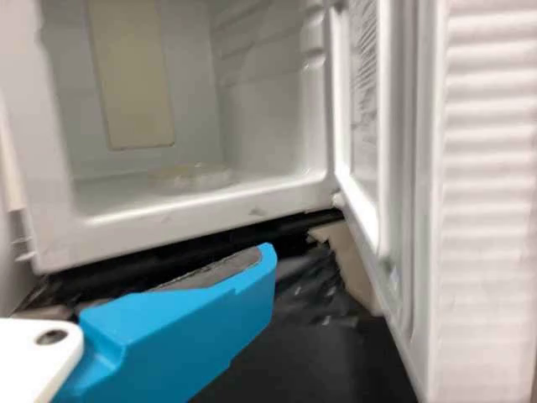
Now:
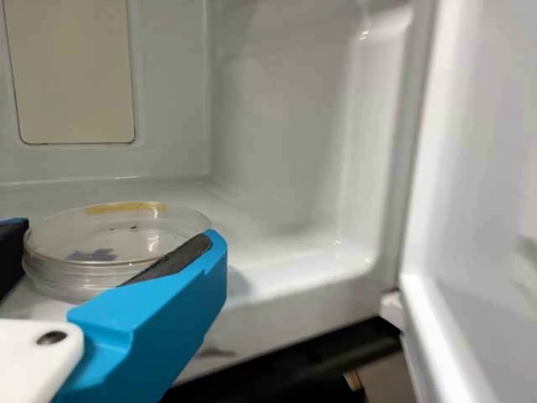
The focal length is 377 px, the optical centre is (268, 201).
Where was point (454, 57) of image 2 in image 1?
[340, 74]
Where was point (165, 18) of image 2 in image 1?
[188, 64]
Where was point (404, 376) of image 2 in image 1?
[348, 231]
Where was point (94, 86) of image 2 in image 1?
[149, 111]
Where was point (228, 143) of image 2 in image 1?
[235, 137]
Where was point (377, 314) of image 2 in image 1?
[332, 205]
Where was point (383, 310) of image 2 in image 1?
[333, 202]
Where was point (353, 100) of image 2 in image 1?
[305, 98]
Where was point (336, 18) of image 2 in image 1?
[291, 60]
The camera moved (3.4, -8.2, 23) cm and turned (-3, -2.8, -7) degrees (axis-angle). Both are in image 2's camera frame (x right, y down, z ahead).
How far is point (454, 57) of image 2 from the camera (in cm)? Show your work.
Same point in image 1: (340, 74)
Lens distortion: small
Without the rotation = (340, 74) rotated by (3, 2.8, 7) degrees = (378, 61)
Shift in x = 378 − 454 = -76 px
Pixels from centre = 378 − 268 = 110 px
Depth = (focal length × move right − pixels from centre × move ahead) / shift = (377 × 3.4 − 110 × 23) / (-76) = (1281.8 − 2530) / (-76) = -1248.2 / (-76) = 16.4 cm
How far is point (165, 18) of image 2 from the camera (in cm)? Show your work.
Same point in image 1: (188, 64)
Lens distortion: small
Without the rotation = (188, 64) rotated by (3, 2.8, 7) degrees = (224, 35)
Shift in x = 224 − 165 = 59 px
Pixels from centre = 224 − 268 = -44 px
Depth = (focal length × move right − pixels from centre × move ahead) / shift = (377 × 3.4 − (-44) × 23) / 59 = (1281.8 − (-1012)) / 59 = 2293.8 / 59 = 38.9 cm
